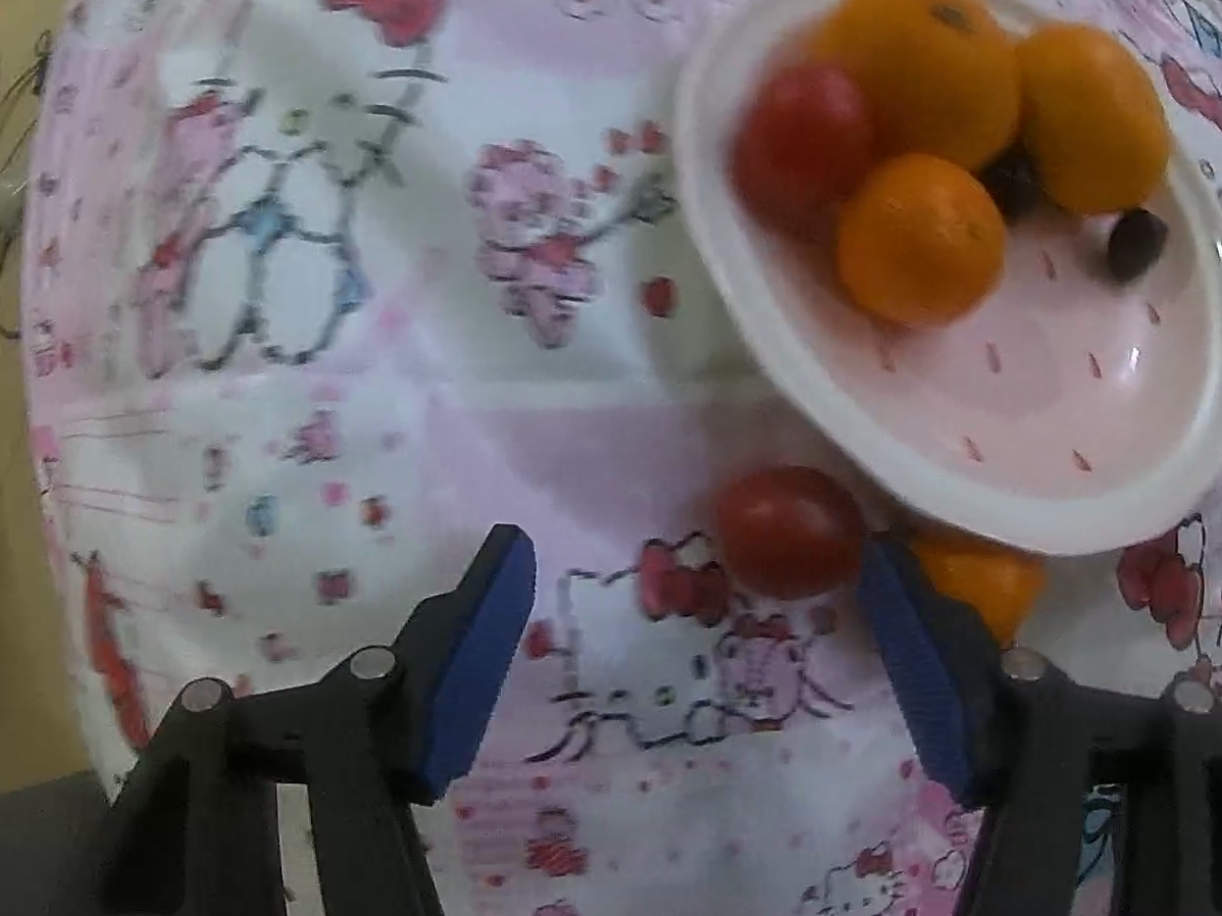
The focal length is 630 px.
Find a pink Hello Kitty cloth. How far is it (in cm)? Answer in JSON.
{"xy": [365, 288], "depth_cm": 13.5}
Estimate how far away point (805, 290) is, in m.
0.153
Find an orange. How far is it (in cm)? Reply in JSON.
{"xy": [921, 233], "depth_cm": 13.1}
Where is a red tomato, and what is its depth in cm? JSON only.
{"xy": [791, 527], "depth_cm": 12.8}
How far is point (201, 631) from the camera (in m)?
0.107
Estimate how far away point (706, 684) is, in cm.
13.7
